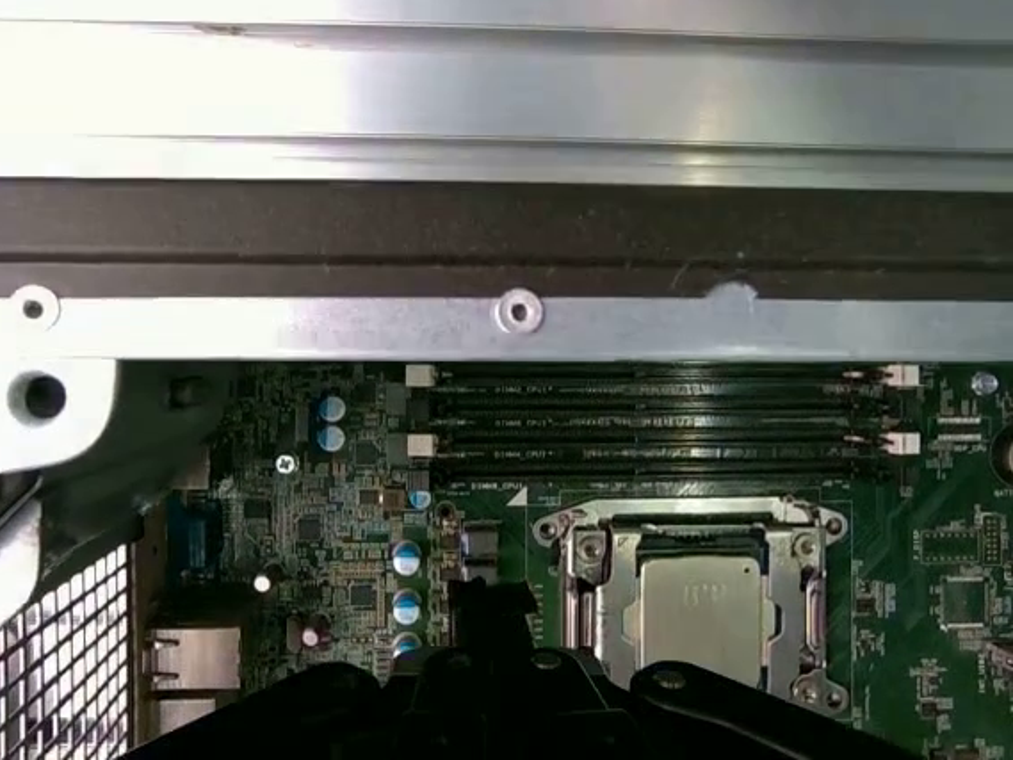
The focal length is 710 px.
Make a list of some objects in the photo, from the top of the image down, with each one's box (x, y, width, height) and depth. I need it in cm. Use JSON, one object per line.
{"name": "green motherboard", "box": [167, 363, 846, 397], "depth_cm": 22.0}
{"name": "black memory slot", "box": [440, 363, 441, 23], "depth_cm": 22.1}
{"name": "black memory slot", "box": [431, 376, 445, 30], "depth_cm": 22.2}
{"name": "blue silver capacitor", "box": [317, 395, 30, 29], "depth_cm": 21.2}
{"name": "black memory slot", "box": [431, 395, 461, 29], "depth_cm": 22.0}
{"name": "blue silver capacitor", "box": [317, 425, 30, 29], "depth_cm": 21.2}
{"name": "black memory slot", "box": [433, 457, 457, 25], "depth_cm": 22.0}
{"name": "metal CPU socket", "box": [534, 497, 313, 217], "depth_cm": 21.7}
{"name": "blue silver capacitor", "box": [392, 541, 30, 36], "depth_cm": 21.2}
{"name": "blue silver capacitor", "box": [392, 589, 30, 38], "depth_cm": 21.2}
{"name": "blue silver capacitor", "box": [392, 632, 30, 25], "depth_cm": 21.8}

